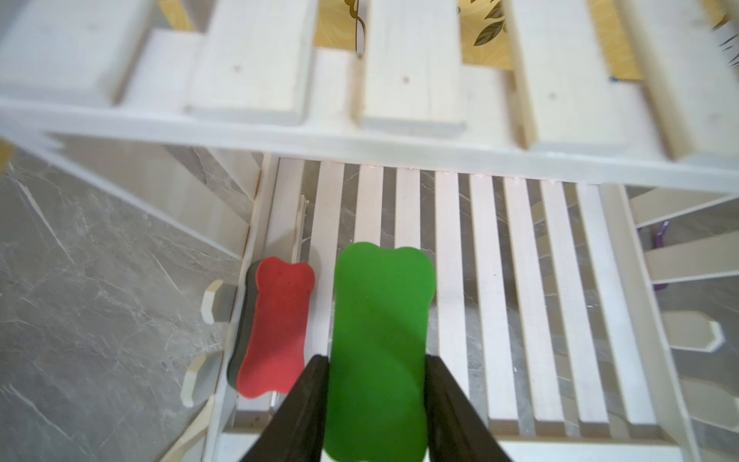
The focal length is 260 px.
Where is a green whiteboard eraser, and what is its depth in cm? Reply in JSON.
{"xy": [380, 320], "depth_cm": 9.1}
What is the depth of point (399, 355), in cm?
8.7
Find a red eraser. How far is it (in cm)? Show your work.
Position in the image: (276, 327)
Edge pixels: (253, 326), (305, 335)
Size in the image = sqrt((305 - 253)^2 + (335 - 326)^2) = 53 px
True size: about 3.0 cm
Depth = focal length * true size / size in the image = 260 * 3.0 / 53 = 14.7 cm
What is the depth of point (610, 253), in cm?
20.2
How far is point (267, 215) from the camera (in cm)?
18.6
